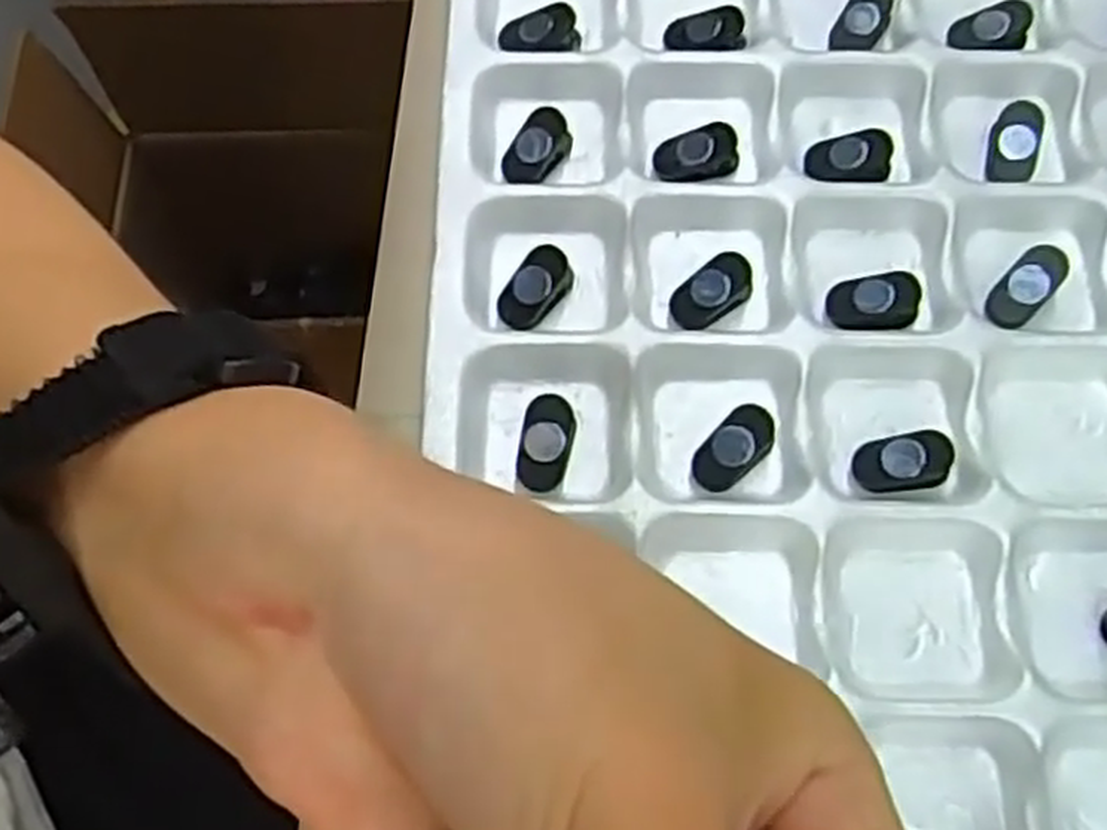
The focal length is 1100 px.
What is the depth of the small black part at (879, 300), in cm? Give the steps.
Edges: (825, 300), (920, 300)
True span ≈ 2.4 cm
Span in the image = 920 - 825 = 95 px
Depth = focal length · true span / span in the image = 1100 · 2.4 / 95 = 27.8 cm
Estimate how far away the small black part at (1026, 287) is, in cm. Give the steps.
Edges: (1060, 249), (993, 323)
True span ≈ 2.6 cm
Span in the image = √((1060 - 993)² + (323 - 249)²) = 100 px
Depth = focal length · true span / span in the image = 1100 · 2.6 / 100 = 28.6 cm
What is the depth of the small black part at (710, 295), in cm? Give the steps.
Edges: (673, 320), (749, 264)
True span ≈ 2.4 cm
Span in the image = √((749 - 673)² + (320 - 264)²) = 94 px
Depth = focal length · true span / span in the image = 1100 · 2.4 / 94 = 28.1 cm
